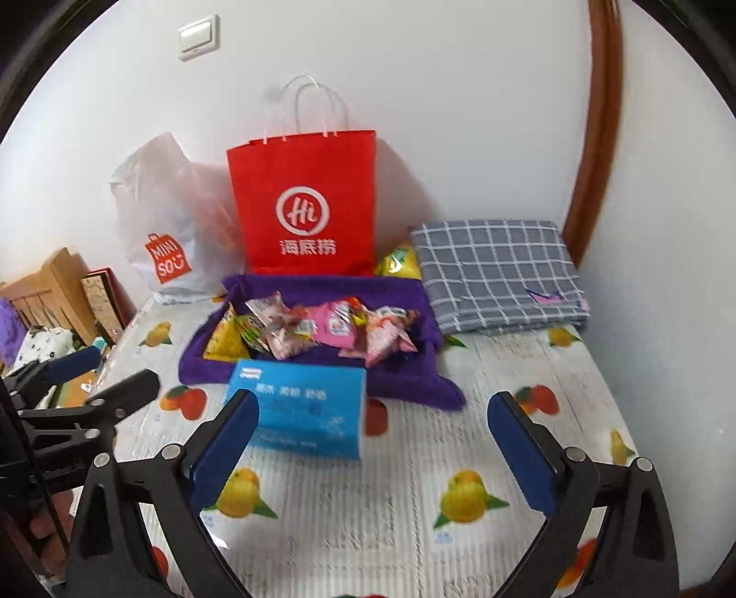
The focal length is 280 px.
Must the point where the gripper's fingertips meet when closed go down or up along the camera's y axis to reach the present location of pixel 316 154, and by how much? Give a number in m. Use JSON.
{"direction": "up", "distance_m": 0.265}

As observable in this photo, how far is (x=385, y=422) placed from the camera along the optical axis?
0.321 meters

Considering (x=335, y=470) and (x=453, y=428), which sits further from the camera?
(x=453, y=428)

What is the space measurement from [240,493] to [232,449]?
0.239 metres

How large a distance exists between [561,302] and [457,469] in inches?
14.59

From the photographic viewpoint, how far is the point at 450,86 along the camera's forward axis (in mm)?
368

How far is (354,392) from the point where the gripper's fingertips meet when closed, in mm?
165

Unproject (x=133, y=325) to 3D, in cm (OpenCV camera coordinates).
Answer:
(-49.7, 2.6, 42.8)

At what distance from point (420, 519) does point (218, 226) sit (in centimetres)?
52.9

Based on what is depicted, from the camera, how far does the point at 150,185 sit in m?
0.301

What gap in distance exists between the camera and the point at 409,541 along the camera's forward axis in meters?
0.211

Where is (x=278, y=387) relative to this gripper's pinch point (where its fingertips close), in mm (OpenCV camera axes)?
(-104, 43, 156)

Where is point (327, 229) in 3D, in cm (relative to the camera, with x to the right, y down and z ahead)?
(-7.5, -13.4, 43.6)

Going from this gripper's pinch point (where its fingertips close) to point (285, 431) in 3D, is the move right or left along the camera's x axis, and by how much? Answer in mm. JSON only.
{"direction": "left", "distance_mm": 89}

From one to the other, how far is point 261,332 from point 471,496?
1.109ft

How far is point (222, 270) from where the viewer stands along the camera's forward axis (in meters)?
0.465

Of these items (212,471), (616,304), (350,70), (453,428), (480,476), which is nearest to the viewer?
(212,471)

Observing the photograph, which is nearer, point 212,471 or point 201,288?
point 212,471

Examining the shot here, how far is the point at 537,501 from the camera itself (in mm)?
61

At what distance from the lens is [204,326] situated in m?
0.372

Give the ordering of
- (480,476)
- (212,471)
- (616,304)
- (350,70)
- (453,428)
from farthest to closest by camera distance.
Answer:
(616,304), (350,70), (453,428), (480,476), (212,471)

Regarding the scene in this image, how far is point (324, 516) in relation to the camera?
23.1cm

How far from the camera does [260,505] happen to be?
9.17 inches

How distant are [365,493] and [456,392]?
0.551 feet

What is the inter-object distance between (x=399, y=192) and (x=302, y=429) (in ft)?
1.466

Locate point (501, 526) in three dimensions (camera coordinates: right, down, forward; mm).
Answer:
(134, 224, 214)
